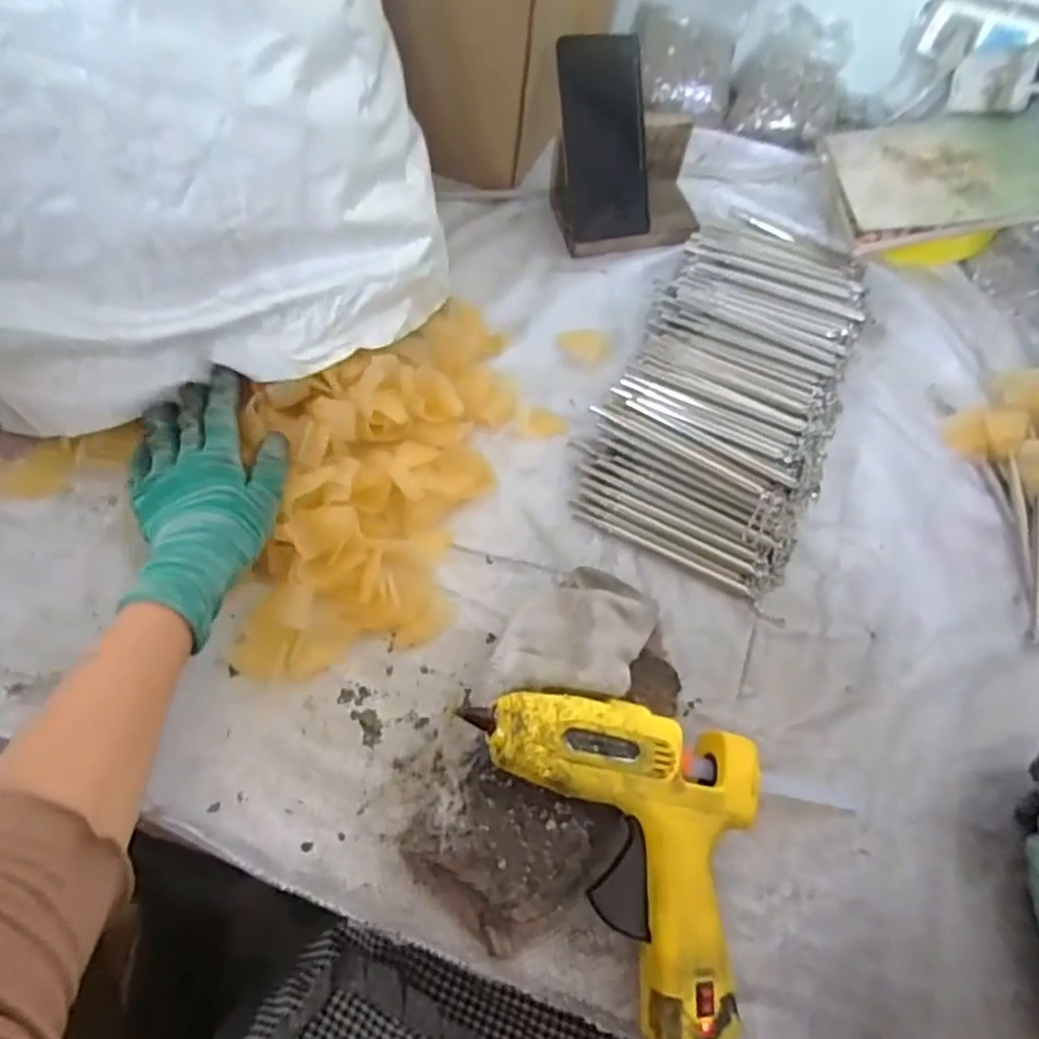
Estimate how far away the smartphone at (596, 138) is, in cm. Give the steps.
Edges: (596, 33), (608, 240)
True size parallel to the image plane: about 18.7 cm
Apparent size = sqrt((608 - 596)^2 + (240 - 33)^2) = 207 px
Focal length: about 650 px
Distance from the camera = focal length * true size / apparent size = 650 * 18.7 / 207 = 58.7 cm
